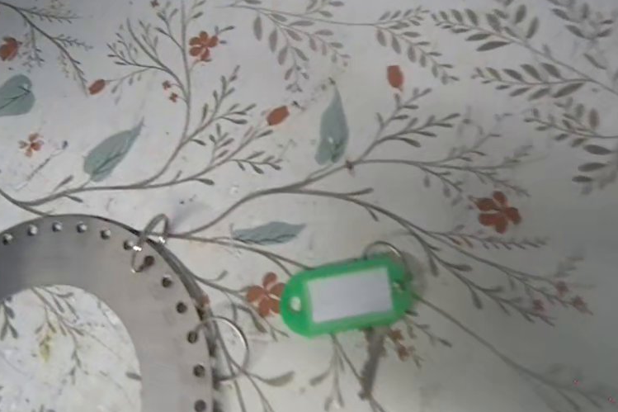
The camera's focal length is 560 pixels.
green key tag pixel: 344,297
